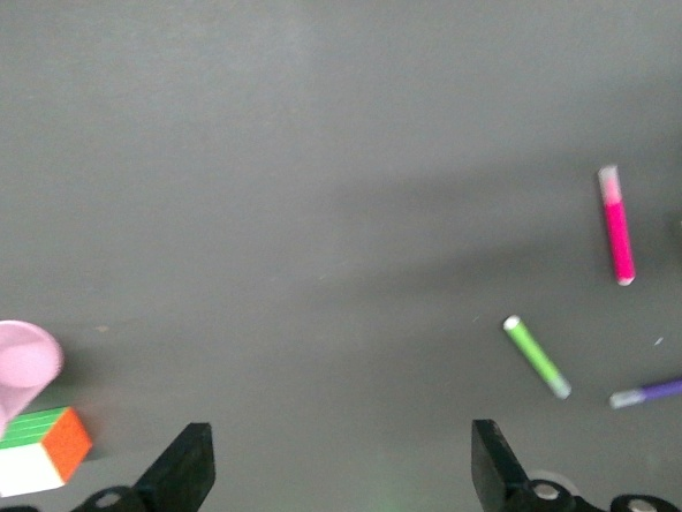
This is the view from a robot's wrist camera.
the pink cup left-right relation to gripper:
left
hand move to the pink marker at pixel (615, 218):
right: 261 millimeters, up: 101 millimeters, forward: 303 millimeters
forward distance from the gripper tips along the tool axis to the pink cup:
273 millimeters
